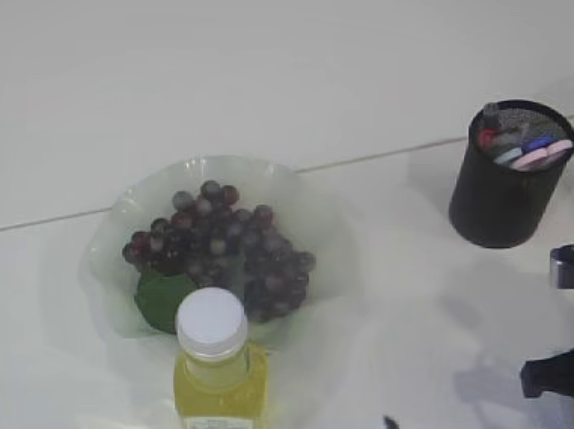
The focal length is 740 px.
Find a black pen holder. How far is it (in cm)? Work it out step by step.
Location: (511, 175)
Edges: (465, 153), (552, 195)
Span in pixels = √((552 − 465)² + (195 − 153)²) = 97 px
True span ≈ 8.1 cm
Distance = focal length × true span / span in pixels = 740 × 8.1 / 97 = 61.8 cm
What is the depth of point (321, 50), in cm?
82.9
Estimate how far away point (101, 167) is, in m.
0.76
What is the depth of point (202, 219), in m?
0.64
